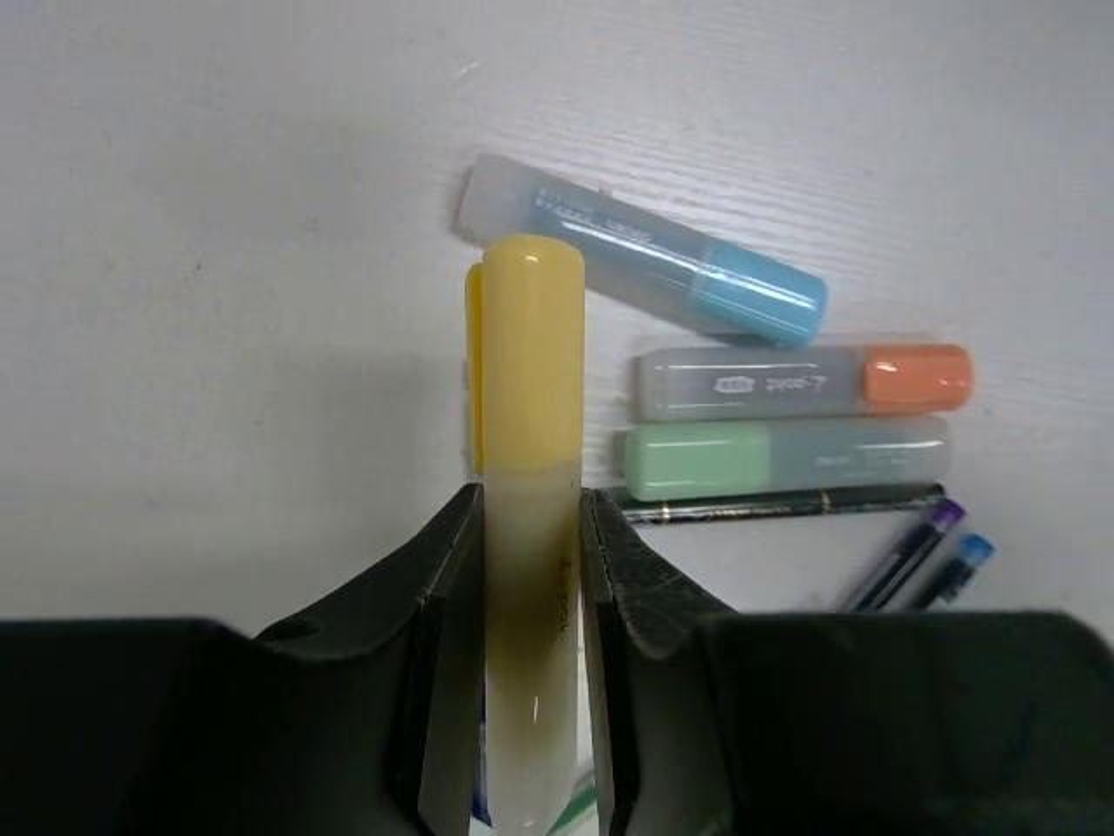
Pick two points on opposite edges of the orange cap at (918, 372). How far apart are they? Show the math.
Physical size ≈ 2.2 cm
Edges: (918, 345), (918, 411)
Size in pixels = 411 − 345 = 66 px
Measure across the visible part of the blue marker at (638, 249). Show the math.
Physical size ≈ 11.5 cm
Edges: (465, 192), (821, 311)
Size in pixels = √((821 − 465)² + (311 − 192)²) = 375 px
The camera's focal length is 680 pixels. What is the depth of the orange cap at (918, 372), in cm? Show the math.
Depth = focal length × physical size ÷ size in pixels = 680 × 2.2 ÷ 66 = 22.7 cm
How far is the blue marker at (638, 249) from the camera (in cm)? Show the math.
Depth = focal length × physical size ÷ size in pixels = 680 × 11.5 ÷ 375 = 20.9 cm
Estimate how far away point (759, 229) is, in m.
0.23
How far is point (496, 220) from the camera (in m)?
0.20
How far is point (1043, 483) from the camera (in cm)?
25.7
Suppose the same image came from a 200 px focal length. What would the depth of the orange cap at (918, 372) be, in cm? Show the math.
Depth = focal length × physical size ÷ size in pixels = 200 × 2.2 ÷ 66 = 6.7 cm
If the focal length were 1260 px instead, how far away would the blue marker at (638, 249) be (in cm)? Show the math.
Depth = focal length × physical size ÷ size in pixels = 1260 × 11.5 ÷ 375 = 38.6 cm
